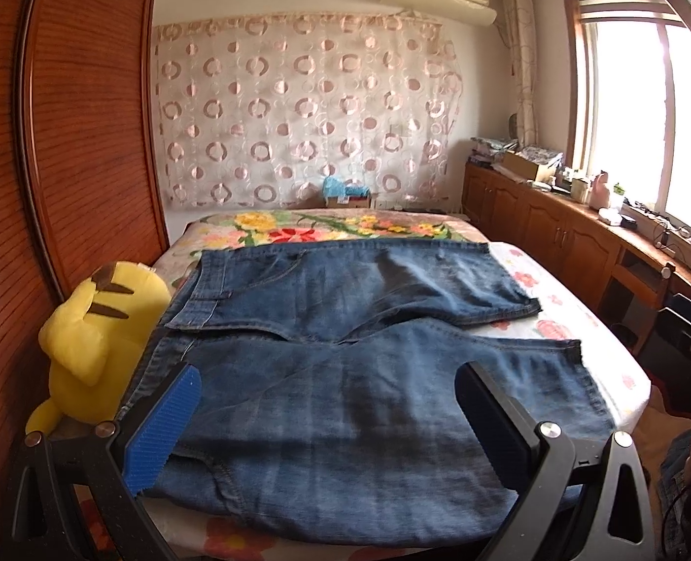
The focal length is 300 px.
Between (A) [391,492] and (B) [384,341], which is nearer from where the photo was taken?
(A) [391,492]

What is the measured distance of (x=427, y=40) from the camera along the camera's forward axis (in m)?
1.570

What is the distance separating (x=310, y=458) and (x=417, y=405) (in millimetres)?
96

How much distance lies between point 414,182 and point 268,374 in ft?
6.832

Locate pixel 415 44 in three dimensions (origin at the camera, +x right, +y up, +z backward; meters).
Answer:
(0.515, 1.627, -1.582)

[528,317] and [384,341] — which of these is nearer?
[384,341]

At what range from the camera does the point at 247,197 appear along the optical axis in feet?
6.538

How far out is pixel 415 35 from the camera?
1.545 meters

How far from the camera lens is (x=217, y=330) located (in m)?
0.298

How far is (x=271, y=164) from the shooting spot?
1910 millimetres

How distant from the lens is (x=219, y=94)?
5.227ft

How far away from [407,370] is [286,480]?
14.0cm

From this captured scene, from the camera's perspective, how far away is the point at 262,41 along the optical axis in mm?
1460

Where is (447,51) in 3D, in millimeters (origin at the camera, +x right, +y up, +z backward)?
(762, 1629, -1618)

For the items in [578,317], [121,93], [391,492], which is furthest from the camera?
[121,93]

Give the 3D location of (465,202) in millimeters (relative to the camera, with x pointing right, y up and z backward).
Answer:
(936, 599, -2169)

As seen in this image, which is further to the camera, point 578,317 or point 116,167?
point 116,167

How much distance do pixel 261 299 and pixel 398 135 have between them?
1915 mm

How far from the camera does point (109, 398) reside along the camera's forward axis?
0.367 metres

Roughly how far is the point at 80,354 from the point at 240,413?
36.5 cm

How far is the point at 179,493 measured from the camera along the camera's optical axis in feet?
0.510

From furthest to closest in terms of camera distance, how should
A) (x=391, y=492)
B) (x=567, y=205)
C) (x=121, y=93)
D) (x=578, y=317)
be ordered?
(x=567, y=205) → (x=121, y=93) → (x=578, y=317) → (x=391, y=492)

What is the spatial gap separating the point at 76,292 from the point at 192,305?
1.060ft
